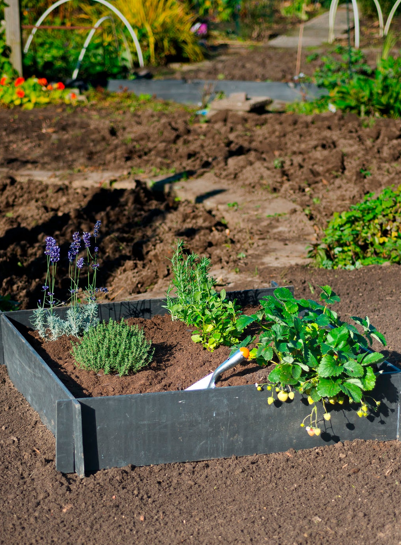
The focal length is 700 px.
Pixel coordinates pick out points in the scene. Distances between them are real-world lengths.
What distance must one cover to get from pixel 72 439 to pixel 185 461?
0.48 meters

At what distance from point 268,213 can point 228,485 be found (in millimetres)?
3420

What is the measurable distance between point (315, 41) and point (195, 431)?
36.7 ft

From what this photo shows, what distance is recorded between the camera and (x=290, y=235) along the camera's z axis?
17.8ft

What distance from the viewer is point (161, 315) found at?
3.83 m

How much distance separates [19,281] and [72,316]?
126 cm

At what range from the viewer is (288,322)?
2.89m

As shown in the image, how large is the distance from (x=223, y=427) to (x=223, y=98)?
7123mm

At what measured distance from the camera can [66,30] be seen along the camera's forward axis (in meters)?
12.0

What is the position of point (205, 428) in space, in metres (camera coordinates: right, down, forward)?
(0.02, 0.65, 2.89)

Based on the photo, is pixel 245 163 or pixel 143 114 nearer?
pixel 245 163

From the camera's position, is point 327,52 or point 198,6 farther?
point 198,6

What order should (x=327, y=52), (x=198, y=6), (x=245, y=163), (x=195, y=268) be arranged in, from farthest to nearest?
(x=198, y=6) > (x=327, y=52) > (x=245, y=163) > (x=195, y=268)

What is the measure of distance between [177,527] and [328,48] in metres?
10.6

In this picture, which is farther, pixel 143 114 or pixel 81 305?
pixel 143 114

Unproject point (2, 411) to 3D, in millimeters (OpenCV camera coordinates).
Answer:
(-926, 652, 3285)

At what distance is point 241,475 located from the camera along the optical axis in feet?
9.27

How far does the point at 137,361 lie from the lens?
10.6 ft

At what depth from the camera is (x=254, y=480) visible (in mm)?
2792

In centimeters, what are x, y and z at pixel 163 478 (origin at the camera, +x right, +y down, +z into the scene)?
(-15, 83, 283)

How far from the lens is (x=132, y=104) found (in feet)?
30.9

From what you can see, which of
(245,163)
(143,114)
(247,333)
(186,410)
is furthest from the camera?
(143,114)

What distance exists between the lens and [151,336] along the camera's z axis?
3.57m
